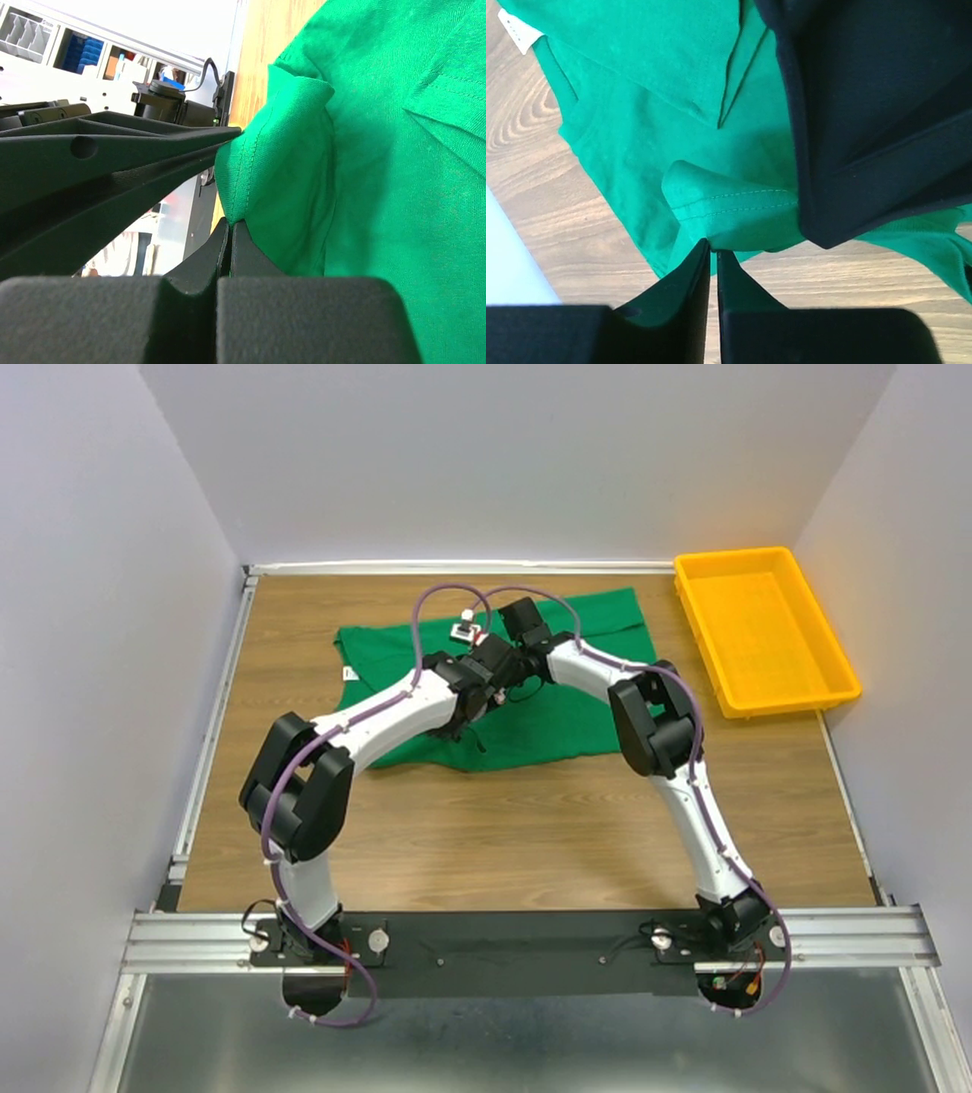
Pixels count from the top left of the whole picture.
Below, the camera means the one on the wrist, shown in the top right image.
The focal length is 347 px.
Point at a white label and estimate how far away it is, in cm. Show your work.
Pixel: (519, 30)
Endpoints: (498, 12), (532, 43)
Apparent size = sqrt((532 - 498)**2 + (43 - 12)**2) = 46 px
True size ~ 3.5 cm
Depth = focal length * true size / apparent size = 347 * 3.5 / 46 = 26.4 cm
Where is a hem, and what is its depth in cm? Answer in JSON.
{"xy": [733, 204], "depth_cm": 13.9}
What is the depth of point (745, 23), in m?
0.178
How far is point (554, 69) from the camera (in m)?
0.262
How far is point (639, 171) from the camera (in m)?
0.259
